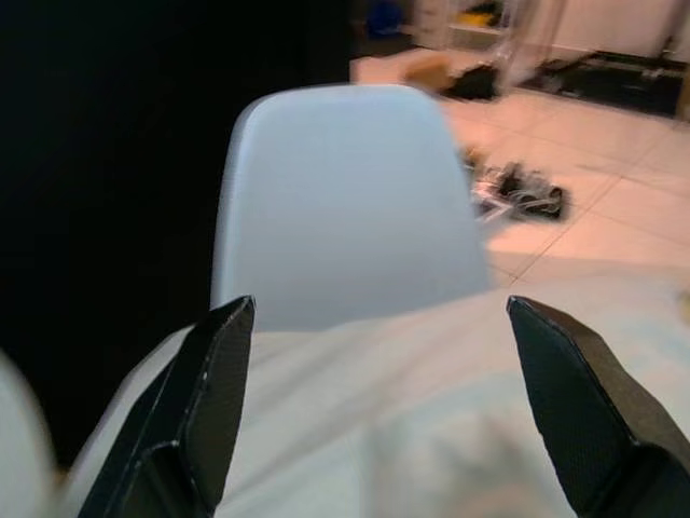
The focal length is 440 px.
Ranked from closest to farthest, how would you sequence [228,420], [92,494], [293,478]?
1. [92,494]
2. [228,420]
3. [293,478]

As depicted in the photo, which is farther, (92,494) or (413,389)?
(413,389)

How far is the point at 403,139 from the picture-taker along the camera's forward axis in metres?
0.503

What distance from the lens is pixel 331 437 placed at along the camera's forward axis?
27.8cm

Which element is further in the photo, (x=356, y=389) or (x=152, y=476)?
(x=356, y=389)

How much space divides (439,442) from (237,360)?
0.199 metres

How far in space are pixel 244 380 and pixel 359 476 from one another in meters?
0.186

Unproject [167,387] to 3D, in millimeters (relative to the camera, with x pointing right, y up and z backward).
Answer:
(-31, -23, -76)

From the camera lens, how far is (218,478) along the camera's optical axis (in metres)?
0.079

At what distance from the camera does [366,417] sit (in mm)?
283

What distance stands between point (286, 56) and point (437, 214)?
0.467 meters

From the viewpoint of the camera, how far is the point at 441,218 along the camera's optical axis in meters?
0.517

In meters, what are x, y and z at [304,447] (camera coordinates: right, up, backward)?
(-0.026, -0.124, -0.278)

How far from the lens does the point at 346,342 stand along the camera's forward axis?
357 millimetres

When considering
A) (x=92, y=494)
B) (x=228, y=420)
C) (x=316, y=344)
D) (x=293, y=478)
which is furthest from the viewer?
(x=316, y=344)

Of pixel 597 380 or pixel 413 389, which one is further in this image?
pixel 413 389

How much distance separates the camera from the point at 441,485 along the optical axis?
0.239 meters

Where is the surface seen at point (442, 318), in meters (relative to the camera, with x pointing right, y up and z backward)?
(0.078, -0.051, -0.347)

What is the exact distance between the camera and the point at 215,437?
0.079 metres

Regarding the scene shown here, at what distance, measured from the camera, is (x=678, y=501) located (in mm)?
63

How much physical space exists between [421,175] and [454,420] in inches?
12.33

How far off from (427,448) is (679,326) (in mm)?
194

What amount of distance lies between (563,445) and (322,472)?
0.675 feet
